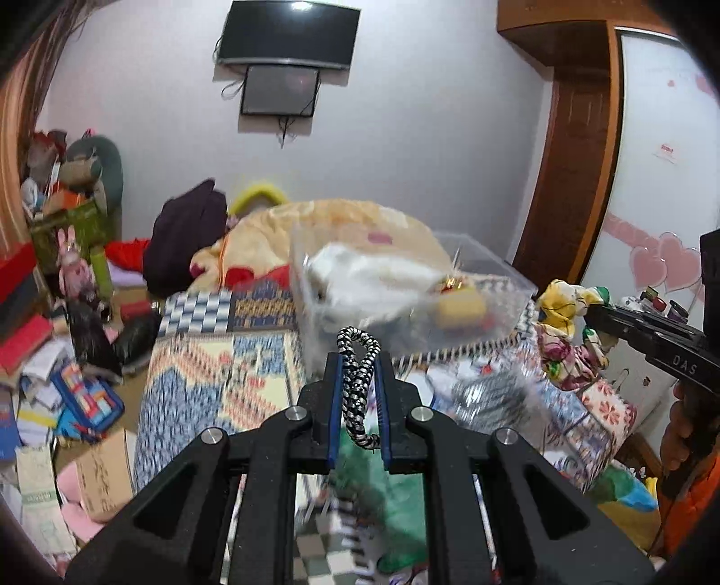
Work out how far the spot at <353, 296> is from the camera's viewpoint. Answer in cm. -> 23.1 centimeters
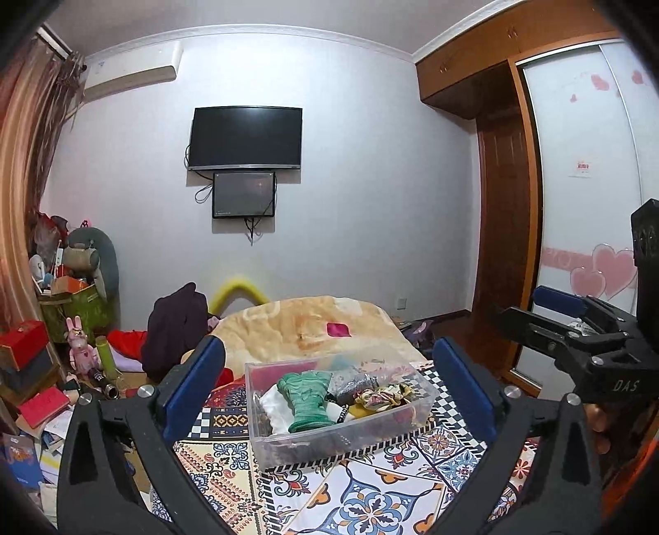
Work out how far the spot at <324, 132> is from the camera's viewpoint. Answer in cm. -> 161.6 centimeters
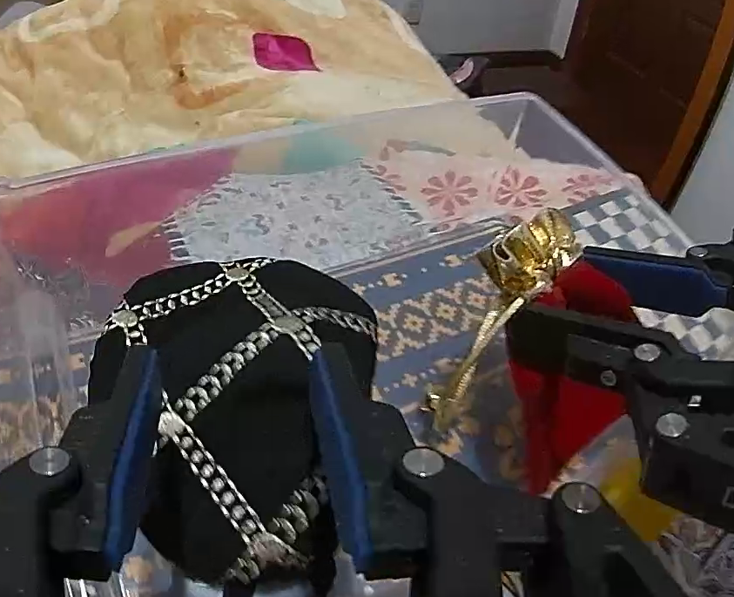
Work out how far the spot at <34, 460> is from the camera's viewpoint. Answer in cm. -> 7.1 centimeters
